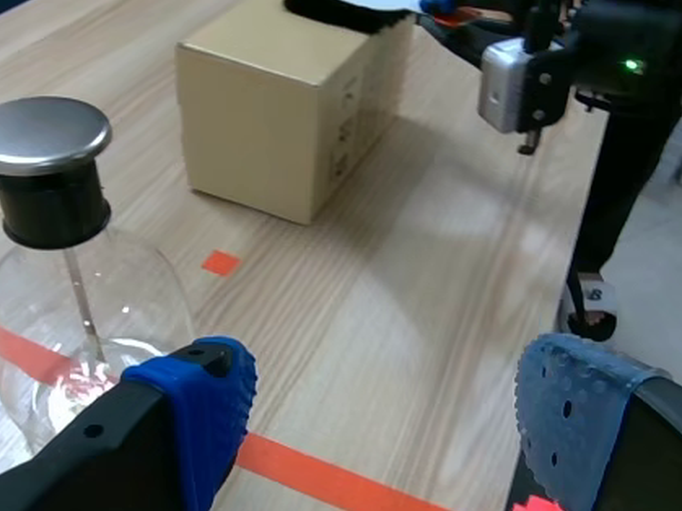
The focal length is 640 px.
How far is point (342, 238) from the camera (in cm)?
42.9
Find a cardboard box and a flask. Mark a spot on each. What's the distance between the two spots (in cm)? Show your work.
Cardboard box: pixel (288, 96), depth ≈ 37.2 cm
Flask: pixel (82, 301), depth ≈ 25.5 cm
Gap across the image ≈ 14.6 cm
Depth gap = 37.2 − 25.5 = 11.7 cm
Straight-line distance = √(gap across the image² + depth gap²) = √(14.6² + 11.7²) = 18.7 cm
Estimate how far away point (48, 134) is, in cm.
22.0
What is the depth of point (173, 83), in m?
0.554
